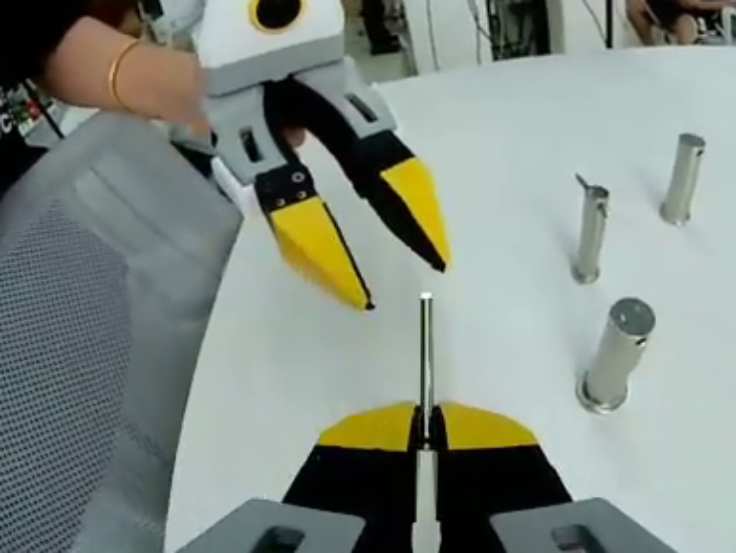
1. in the picture how much farther away the point at x=192, y=196 is than the point at x=714, y=226
[millimetres] Number only.
143
2. Roughly how far is the point at x=264, y=540 from the point at x=714, y=226 in the actual scene? [millimetres] Number only.
317
3. Where along the depth axis is the point at x=725, y=12, counting from the camera? [millimetres] Number only.
1133
4. Estimate the camera's range to the point at x=264, y=540. [millimetres] Number only.
54
